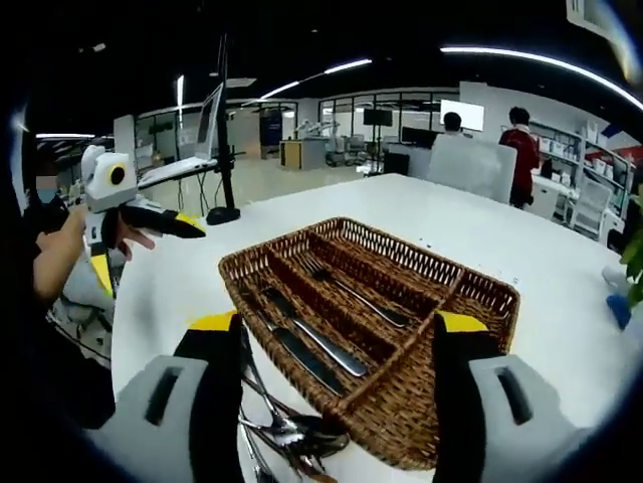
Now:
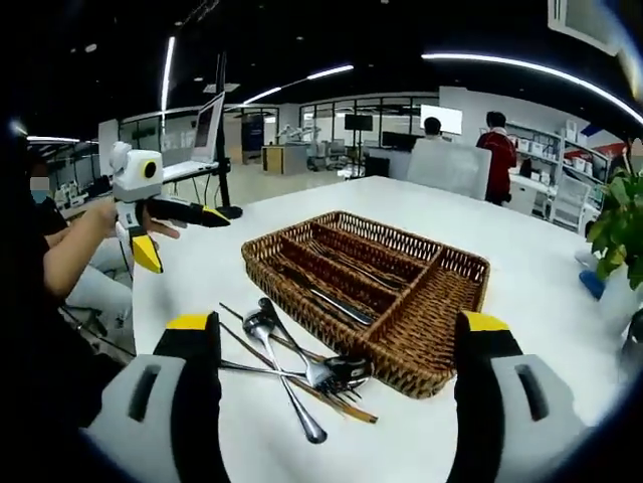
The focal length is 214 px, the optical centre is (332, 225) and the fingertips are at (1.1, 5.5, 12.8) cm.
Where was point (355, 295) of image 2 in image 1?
[346, 333]
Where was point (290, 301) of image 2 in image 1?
[260, 340]
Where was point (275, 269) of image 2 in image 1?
[259, 288]
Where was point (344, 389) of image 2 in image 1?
[307, 458]
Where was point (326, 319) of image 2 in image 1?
[294, 375]
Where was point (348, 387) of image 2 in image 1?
[314, 455]
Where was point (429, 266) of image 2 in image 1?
[445, 299]
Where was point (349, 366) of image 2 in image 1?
[315, 438]
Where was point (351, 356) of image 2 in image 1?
[323, 423]
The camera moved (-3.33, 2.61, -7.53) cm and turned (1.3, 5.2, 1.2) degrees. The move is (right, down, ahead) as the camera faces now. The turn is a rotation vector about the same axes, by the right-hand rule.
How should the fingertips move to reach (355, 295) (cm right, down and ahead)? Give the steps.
Match in image 1: (346, 333)
Lens distortion: too large to triangulate
Depth ≈ 28.8 cm
Right of the camera ≈ 3.1 cm
Down from the camera ≈ 9.9 cm
Offset = (right, down, depth) - fingertips = (3.1, 9.9, 28.8) - (1.1, 5.5, 12.8) = (2.0, 4.4, 16.0) cm
If I closed now, would that point be between the fingertips? no
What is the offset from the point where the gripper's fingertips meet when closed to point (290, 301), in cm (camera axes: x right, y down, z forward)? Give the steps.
Match in image 1: (260, 340)
Lens distortion: too large to triangulate
Depth ≈ 25.2 cm
Right of the camera ≈ -5.3 cm
Down from the camera ≈ 9.6 cm
Offset = (right, down, depth) - fingertips = (-5.3, 9.6, 25.2) - (1.1, 5.5, 12.8) = (-6.4, 4.1, 12.4) cm
If I closed now, would that point be between the fingertips? no
